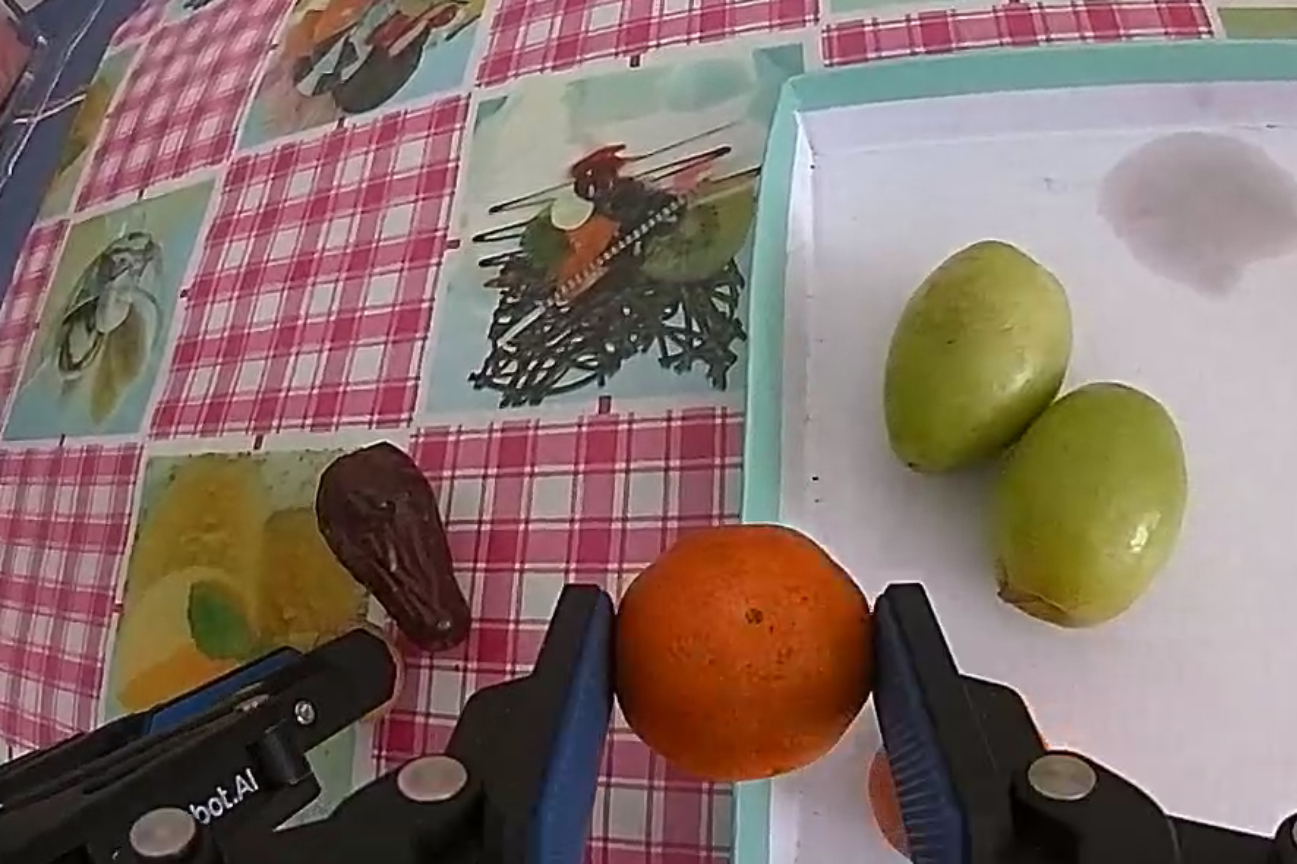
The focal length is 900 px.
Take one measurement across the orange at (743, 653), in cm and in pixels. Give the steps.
Real size ≈ 3.3 cm
Edge pixels: (743, 524), (743, 781)
Size in the image = 781 - 524 = 257 px
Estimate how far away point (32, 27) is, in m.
0.44
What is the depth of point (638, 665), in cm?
10.8
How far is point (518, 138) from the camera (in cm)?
27.7
